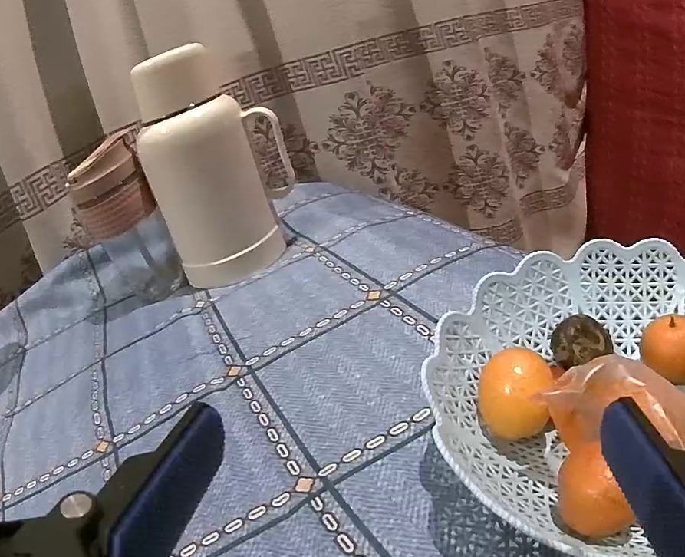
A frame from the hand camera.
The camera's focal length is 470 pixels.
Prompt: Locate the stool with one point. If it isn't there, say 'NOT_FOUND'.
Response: NOT_FOUND

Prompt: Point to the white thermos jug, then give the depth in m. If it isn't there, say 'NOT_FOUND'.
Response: (206, 177), 0.444 meters

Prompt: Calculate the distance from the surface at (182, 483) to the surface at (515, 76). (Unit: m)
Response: Close to 0.932 meters.

